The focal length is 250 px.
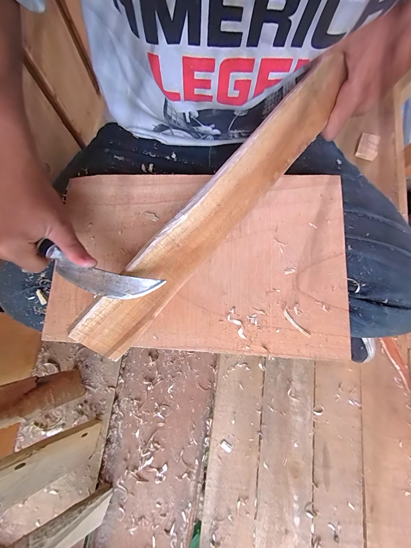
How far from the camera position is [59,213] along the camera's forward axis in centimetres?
23.6

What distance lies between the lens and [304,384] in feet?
1.510

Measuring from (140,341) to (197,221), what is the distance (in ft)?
0.463

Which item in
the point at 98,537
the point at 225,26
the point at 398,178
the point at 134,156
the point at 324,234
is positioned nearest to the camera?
the point at 225,26

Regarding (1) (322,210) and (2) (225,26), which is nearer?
(2) (225,26)

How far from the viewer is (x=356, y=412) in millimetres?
453

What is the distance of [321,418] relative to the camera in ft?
1.477

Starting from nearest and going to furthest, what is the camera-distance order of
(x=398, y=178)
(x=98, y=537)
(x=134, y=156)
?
(x=134, y=156), (x=98, y=537), (x=398, y=178)

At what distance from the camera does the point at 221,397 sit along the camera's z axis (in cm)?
45.5

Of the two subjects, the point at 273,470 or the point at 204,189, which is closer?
the point at 204,189

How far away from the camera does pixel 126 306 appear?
24.4 cm

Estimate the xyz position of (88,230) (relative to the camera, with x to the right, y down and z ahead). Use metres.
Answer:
(-0.140, -0.052, 0.299)

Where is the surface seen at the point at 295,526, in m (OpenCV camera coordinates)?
(0.146, 0.410, 0.409)

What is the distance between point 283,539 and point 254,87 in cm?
64.1

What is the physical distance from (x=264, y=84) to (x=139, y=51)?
0.125 m

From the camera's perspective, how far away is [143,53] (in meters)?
0.234

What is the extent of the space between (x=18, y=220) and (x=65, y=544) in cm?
44.1

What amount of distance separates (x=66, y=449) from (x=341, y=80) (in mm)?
595

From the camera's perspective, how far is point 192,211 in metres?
0.246

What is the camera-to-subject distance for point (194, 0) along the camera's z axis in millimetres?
193

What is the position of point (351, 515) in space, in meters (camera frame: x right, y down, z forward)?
(0.239, 0.397, 0.413)

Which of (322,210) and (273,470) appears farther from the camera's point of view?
(273,470)

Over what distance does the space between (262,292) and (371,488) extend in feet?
1.409
